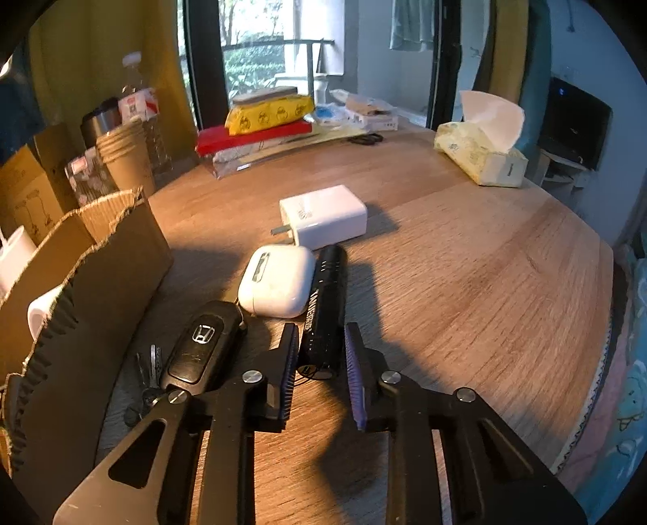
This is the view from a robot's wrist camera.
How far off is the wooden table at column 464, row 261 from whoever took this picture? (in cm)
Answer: 17.2 cm
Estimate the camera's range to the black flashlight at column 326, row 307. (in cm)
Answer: 12.5 cm
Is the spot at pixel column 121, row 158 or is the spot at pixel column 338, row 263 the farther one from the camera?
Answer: the spot at pixel column 121, row 158
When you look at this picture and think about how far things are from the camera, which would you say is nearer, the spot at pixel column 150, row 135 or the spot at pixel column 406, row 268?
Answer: the spot at pixel column 406, row 268
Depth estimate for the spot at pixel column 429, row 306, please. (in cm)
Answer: 14.8 cm
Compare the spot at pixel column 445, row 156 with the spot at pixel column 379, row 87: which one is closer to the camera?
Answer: the spot at pixel column 445, row 156
